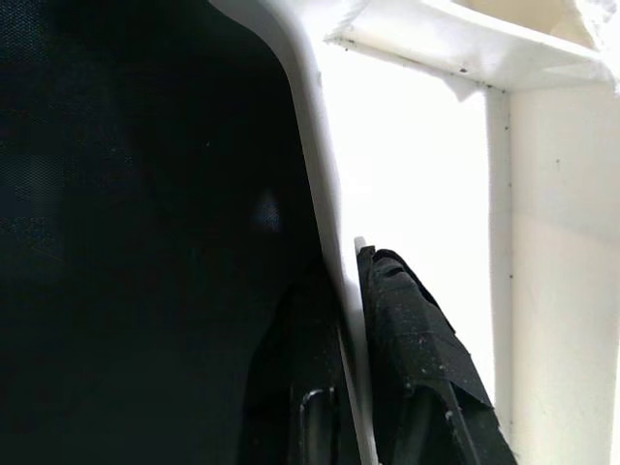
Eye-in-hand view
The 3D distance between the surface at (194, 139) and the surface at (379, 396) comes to 2.9 inches.
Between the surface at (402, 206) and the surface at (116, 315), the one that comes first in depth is the surface at (116, 315).
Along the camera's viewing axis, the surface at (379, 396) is 2.7 inches out.
